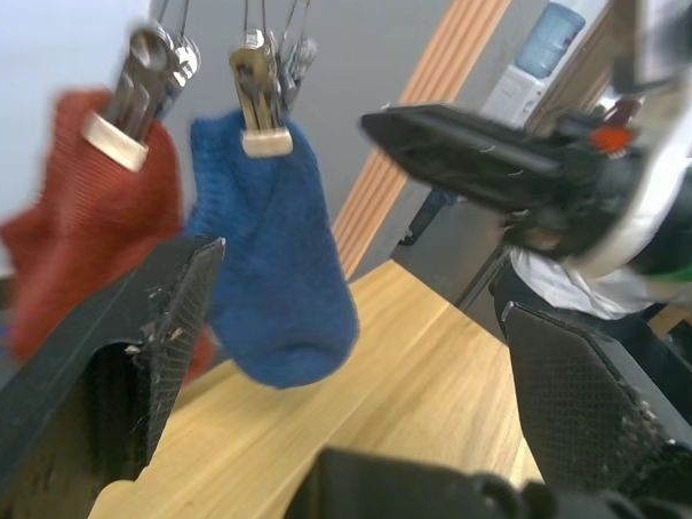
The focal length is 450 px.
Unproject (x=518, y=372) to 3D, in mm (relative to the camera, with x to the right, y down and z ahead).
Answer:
(39, 25, 102)

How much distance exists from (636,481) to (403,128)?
0.448ft

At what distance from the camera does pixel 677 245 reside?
7.11 inches

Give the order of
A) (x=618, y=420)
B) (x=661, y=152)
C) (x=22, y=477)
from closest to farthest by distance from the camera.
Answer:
(x=22, y=477) < (x=618, y=420) < (x=661, y=152)

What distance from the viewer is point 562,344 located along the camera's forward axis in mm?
86

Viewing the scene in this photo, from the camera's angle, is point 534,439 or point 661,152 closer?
point 534,439

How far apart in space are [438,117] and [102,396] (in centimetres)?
14.8

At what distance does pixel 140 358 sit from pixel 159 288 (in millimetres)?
14

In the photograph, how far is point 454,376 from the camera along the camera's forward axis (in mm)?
472

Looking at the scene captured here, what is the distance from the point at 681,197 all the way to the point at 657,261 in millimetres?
30

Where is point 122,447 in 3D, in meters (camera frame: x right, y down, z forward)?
(-0.034, 0.029, 0.068)

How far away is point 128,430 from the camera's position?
0.219ft

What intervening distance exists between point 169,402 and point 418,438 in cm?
35.1

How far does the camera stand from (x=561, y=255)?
0.189m

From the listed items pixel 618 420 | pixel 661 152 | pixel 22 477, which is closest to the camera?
pixel 22 477

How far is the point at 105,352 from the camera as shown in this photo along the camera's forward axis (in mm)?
60

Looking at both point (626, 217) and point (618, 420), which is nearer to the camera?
point (618, 420)

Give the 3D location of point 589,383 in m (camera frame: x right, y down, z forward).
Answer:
(0.041, 0.021, 0.076)

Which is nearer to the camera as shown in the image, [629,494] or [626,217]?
[629,494]

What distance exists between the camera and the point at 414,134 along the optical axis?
171 mm

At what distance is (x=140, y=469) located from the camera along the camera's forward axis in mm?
70

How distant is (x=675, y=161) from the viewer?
165 mm
